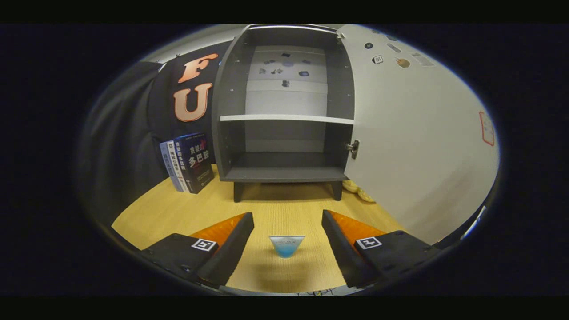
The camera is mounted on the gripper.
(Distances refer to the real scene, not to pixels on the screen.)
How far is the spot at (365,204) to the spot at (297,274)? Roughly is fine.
Around 38 cm.
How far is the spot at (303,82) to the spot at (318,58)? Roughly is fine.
Around 19 cm.
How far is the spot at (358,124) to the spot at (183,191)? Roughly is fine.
Around 72 cm.
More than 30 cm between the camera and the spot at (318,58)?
yes
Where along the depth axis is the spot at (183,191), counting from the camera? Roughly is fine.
Around 50 cm.
